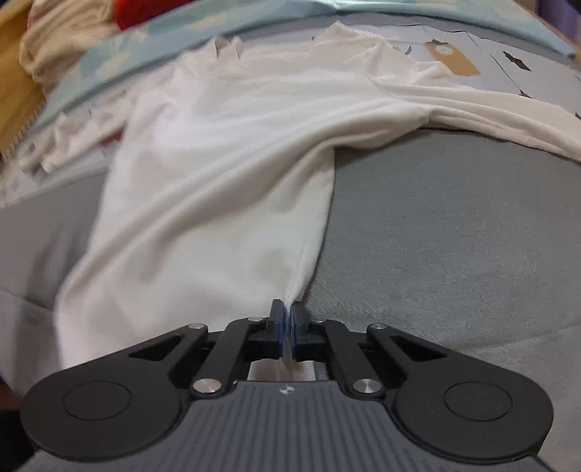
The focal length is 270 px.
* **lens-to-surface at (475, 306) distance:** 167 mm.
* **closer to viewer the surface at (461, 221) vs the surface at (380, 135):** The surface at (461, 221).
* **3D dist the surface at (475, 306) to the surface at (152, 254):** 245 mm.
* **range to the surface at (433, 281):** 185 mm.
* **the surface at (277, 338) observed depth:** 92 mm.
